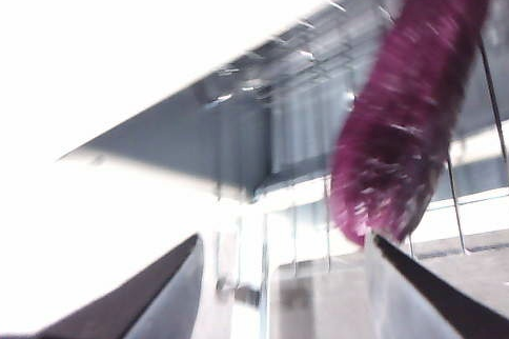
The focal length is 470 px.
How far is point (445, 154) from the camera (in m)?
0.19
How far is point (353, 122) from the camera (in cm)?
18.7
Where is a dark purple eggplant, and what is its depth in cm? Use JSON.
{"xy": [392, 143], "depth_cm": 17.8}
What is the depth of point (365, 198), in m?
0.18
